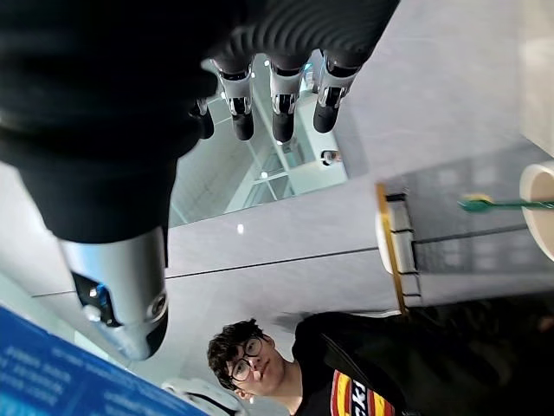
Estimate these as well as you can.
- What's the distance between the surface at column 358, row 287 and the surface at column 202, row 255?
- 0.458 meters.
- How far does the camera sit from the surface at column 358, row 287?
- 0.688 meters.
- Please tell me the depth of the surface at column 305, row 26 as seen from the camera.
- 0.076 meters.
